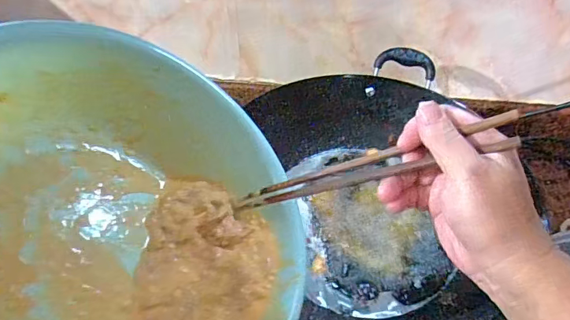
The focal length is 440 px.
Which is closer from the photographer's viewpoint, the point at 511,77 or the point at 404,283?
the point at 404,283

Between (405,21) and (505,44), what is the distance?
185 millimetres

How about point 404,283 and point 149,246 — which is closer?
point 149,246

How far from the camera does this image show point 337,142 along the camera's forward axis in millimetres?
573

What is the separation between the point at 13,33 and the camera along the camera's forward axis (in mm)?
318

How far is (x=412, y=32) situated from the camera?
0.765 meters

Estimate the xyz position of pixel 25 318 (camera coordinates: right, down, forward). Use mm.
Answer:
(-186, 114, 318)

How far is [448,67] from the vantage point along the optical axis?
0.812 metres

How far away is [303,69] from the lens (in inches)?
32.68

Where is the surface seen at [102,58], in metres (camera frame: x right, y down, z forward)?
(-0.155, -0.086, 0.377)

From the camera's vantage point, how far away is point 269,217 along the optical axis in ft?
1.407

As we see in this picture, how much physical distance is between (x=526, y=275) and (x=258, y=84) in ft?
2.168

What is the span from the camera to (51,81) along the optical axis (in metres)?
0.362

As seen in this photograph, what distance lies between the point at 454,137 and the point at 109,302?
0.291 meters

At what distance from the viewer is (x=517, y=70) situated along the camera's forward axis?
2.650ft

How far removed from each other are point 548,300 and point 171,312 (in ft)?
0.895

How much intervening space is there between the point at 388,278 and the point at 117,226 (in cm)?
33.2

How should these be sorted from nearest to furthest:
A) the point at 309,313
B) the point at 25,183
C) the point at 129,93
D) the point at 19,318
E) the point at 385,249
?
the point at 19,318 < the point at 25,183 < the point at 129,93 < the point at 309,313 < the point at 385,249

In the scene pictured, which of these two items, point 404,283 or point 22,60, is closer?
point 22,60

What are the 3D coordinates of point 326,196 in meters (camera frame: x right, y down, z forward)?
(0.060, 0.052, 0.642)

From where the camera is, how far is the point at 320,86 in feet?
1.873

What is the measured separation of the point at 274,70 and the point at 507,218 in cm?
63.8

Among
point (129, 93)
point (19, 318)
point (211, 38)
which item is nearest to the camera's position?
point (19, 318)
